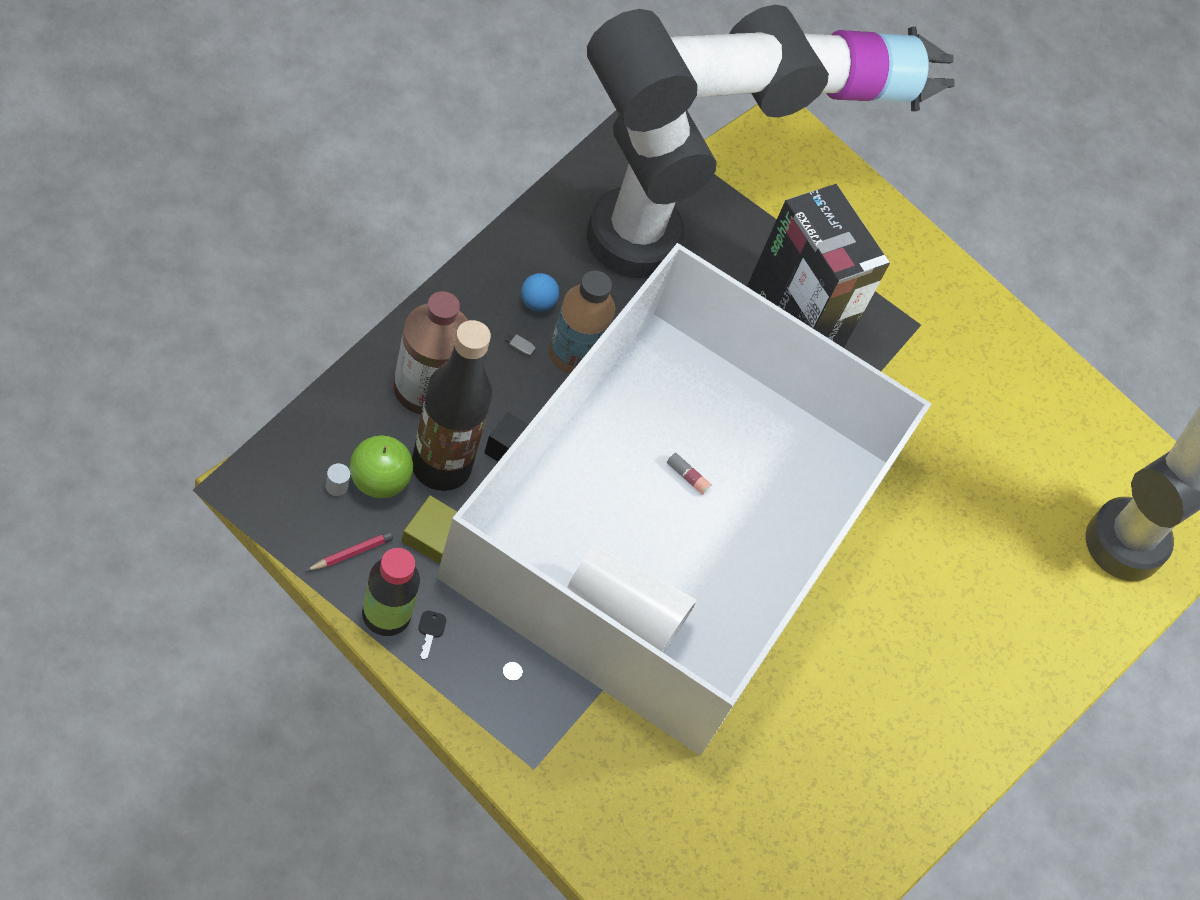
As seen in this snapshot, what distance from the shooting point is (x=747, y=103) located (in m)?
3.469

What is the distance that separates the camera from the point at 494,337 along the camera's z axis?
1.981 m

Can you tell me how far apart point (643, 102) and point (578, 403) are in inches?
12.68

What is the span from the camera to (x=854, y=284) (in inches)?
75.69

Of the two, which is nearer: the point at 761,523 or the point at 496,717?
the point at 496,717

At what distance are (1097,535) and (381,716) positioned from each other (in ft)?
3.823

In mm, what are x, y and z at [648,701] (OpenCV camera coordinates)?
(45, 231, 1770)

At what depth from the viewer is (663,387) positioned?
1.987m

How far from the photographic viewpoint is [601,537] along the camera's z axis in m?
1.883

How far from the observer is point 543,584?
1.722 metres

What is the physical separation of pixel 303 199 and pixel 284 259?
12.7 centimetres

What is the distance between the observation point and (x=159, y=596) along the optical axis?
9.083 feet

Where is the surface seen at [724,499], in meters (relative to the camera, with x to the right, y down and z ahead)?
(0.125, 0.050, 1.932)

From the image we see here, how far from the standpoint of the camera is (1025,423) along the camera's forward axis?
2.057 meters

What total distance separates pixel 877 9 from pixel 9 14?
1.579 meters

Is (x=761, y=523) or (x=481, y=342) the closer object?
(x=481, y=342)

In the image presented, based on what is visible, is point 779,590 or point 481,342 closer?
point 481,342
